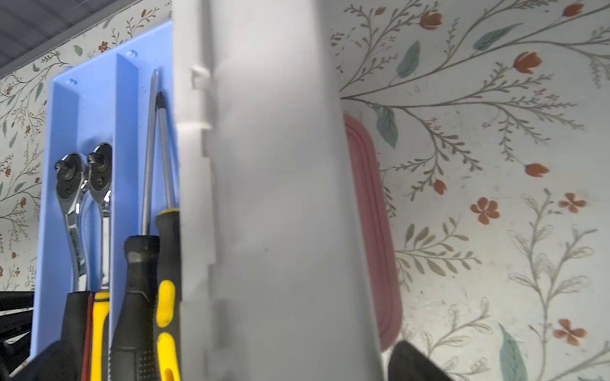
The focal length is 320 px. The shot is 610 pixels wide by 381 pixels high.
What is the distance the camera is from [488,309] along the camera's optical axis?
0.256 meters

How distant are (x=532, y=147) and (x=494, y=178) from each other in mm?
30

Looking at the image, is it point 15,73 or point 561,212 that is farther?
point 15,73

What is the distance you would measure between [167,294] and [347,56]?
252 mm

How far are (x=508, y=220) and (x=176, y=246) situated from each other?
8.92 inches

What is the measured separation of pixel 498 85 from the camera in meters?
0.274

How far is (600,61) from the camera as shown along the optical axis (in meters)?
0.262

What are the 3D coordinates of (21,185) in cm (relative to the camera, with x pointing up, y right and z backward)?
(0.6, -43.7, -41.6)

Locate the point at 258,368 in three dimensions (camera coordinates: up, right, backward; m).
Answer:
(-0.046, -0.014, -0.090)

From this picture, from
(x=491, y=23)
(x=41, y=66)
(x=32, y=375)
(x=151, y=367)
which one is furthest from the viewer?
(x=41, y=66)

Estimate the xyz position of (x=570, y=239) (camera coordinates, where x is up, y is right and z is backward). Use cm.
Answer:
(-2.8, 16.3, -25.2)

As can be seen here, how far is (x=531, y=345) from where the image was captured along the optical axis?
24.8cm

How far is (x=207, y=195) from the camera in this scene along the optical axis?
9.4 centimetres

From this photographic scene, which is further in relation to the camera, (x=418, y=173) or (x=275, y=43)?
(x=418, y=173)

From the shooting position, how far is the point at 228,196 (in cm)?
9.7

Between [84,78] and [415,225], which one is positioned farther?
[415,225]

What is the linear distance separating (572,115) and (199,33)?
0.262m

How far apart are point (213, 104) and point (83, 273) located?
0.481 ft

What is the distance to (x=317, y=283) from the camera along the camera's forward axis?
0.097m

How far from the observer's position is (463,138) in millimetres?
275

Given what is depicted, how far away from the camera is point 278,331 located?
0.093 metres

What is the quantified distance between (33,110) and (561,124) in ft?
2.068

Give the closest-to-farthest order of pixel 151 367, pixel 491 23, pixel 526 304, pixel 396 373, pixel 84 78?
1. pixel 396 373
2. pixel 151 367
3. pixel 84 78
4. pixel 526 304
5. pixel 491 23
